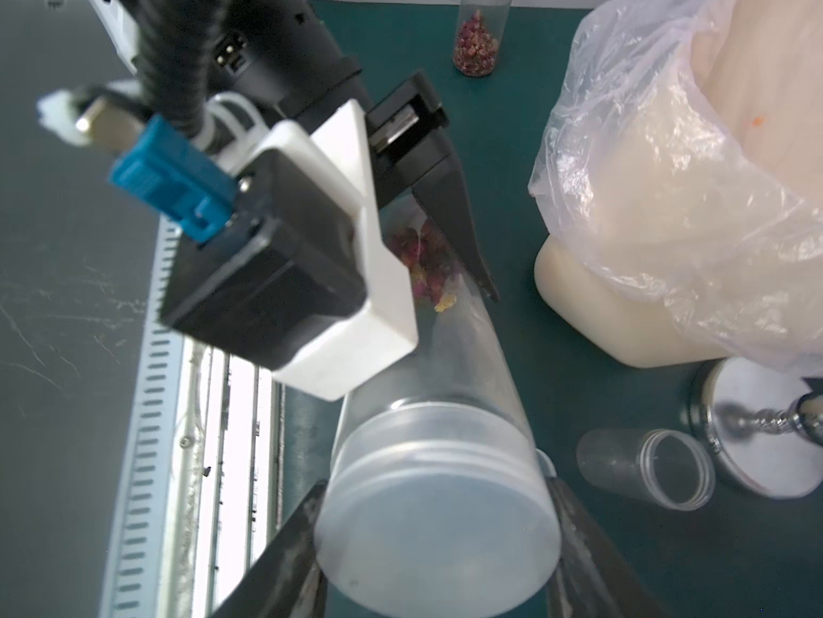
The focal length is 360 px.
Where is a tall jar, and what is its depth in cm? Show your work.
Position in the image: (483, 8)
Edges: (456, 26), (503, 32)
Apparent span = √((503 − 456)² + (32 − 26)²) = 47 px
Physical span ≈ 6.3 cm
Distance = focal length × physical span ÷ apparent span = 360 × 6.3 ÷ 47 = 48.3 cm
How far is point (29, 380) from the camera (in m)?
0.350
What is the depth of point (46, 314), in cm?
37.1
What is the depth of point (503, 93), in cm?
53.4
